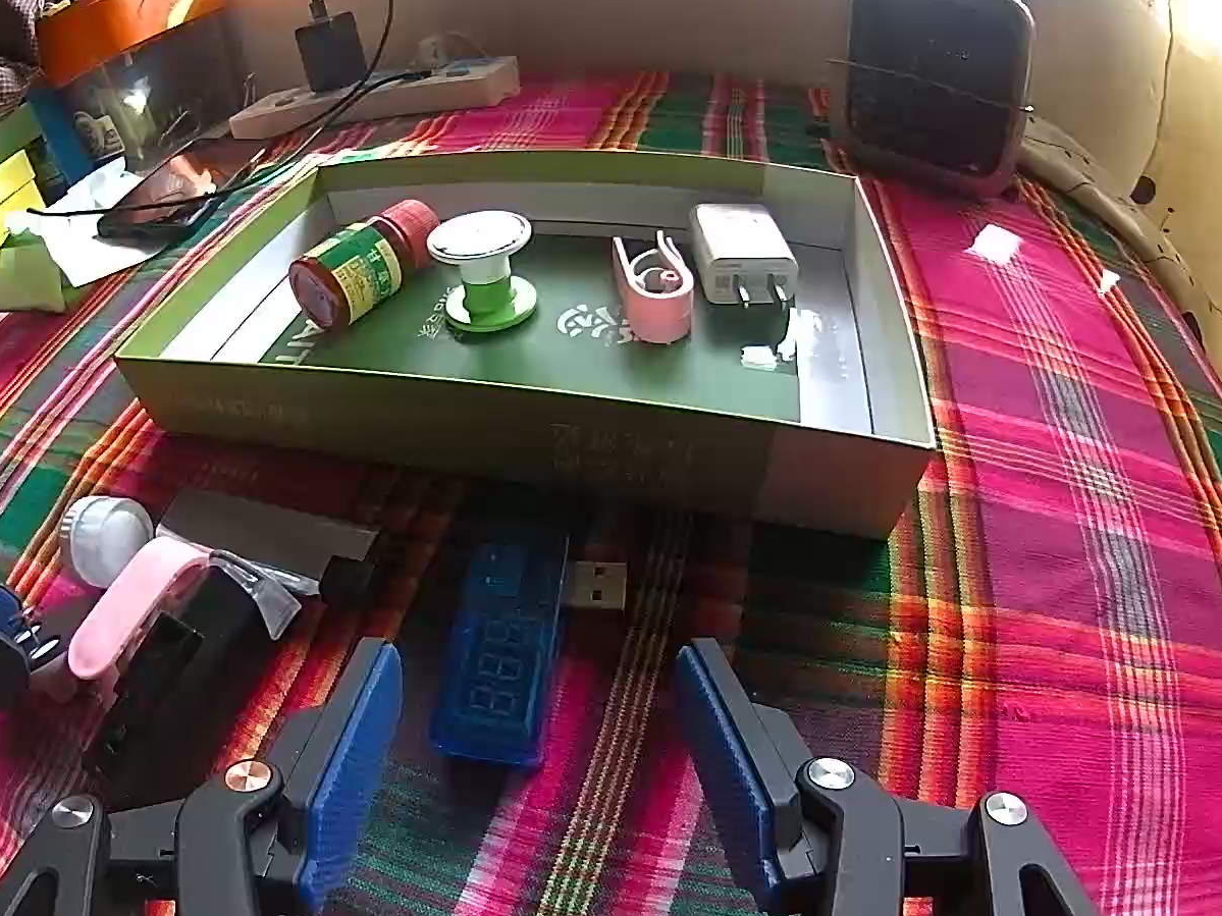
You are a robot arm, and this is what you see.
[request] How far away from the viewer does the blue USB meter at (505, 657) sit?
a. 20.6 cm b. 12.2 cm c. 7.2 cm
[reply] b.
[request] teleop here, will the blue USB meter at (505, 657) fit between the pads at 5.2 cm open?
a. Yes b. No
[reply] a.
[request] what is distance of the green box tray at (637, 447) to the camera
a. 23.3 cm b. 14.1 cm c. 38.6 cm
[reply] b.
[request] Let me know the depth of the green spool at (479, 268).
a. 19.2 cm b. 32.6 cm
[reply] a.
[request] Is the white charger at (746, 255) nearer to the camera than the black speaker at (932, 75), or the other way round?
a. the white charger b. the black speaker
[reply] a.
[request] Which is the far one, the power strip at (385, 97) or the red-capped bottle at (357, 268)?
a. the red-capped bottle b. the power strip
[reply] b.
